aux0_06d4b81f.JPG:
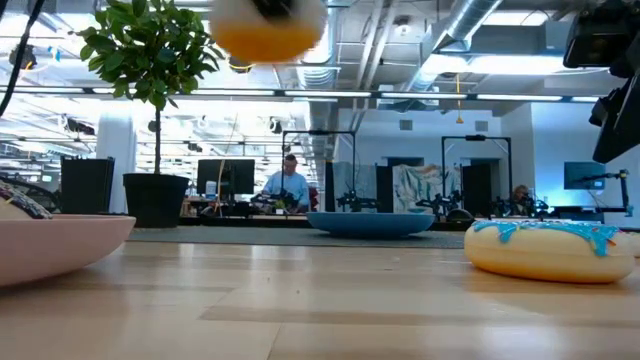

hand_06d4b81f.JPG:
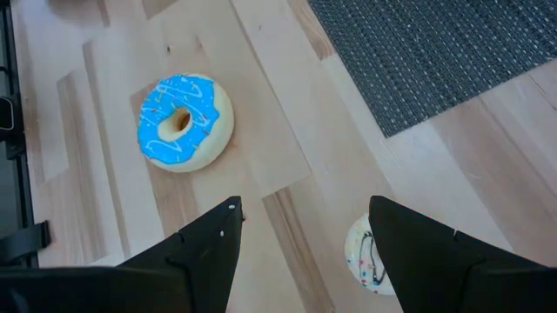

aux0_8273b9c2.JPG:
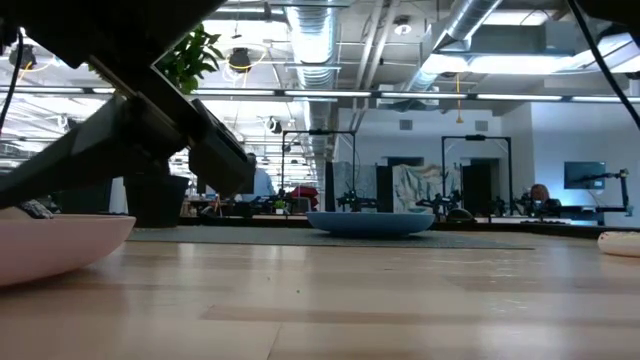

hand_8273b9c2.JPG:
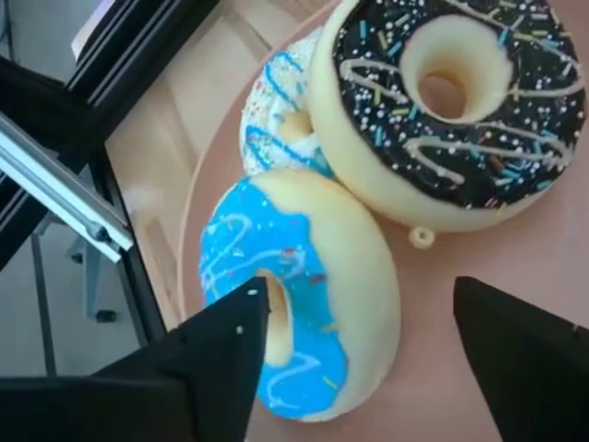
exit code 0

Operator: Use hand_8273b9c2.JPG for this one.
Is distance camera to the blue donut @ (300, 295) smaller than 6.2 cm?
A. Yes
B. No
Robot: B. No
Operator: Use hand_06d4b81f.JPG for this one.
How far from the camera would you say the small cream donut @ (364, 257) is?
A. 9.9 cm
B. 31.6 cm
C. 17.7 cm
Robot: C. 17.7 cm
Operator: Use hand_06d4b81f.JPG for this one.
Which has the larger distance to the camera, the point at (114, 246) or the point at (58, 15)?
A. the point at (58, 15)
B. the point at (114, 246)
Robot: A. the point at (58, 15)
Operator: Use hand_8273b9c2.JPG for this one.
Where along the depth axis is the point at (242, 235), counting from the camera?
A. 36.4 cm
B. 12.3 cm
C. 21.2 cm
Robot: B. 12.3 cm
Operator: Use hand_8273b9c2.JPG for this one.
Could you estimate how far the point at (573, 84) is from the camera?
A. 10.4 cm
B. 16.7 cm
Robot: A. 10.4 cm
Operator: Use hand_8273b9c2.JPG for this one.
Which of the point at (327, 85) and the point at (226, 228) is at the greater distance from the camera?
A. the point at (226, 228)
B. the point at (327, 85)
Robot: A. the point at (226, 228)
